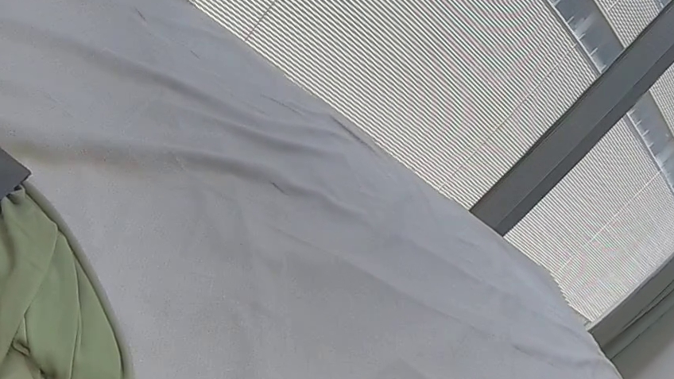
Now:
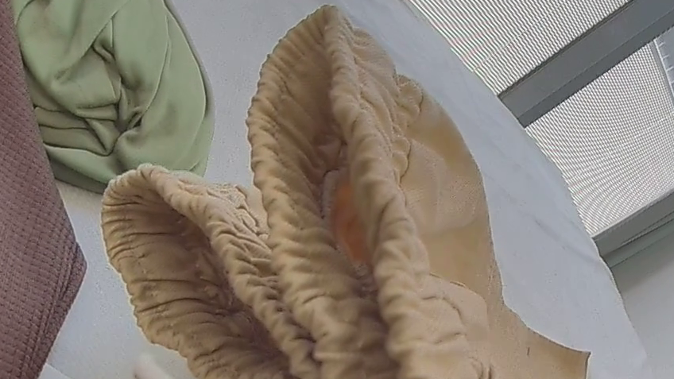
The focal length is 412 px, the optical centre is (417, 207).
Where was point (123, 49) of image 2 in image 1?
[37, 344]
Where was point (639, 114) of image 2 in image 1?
[623, 189]
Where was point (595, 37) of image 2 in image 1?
[565, 125]
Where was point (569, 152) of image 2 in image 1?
[561, 240]
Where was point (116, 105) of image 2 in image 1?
out of view
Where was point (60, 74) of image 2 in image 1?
out of view
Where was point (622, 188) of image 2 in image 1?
[622, 263]
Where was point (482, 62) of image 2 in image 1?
[459, 169]
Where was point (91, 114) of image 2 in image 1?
out of view
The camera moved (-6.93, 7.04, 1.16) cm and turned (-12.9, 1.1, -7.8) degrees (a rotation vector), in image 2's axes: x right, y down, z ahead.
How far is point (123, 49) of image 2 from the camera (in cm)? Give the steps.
In image 1: (37, 344)
Lens distortion: too large to triangulate
Estimated depth: about 13.7 cm
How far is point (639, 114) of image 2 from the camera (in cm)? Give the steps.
In image 1: (623, 189)
Lens distortion: too large to triangulate
Estimated depth: about 158.1 cm
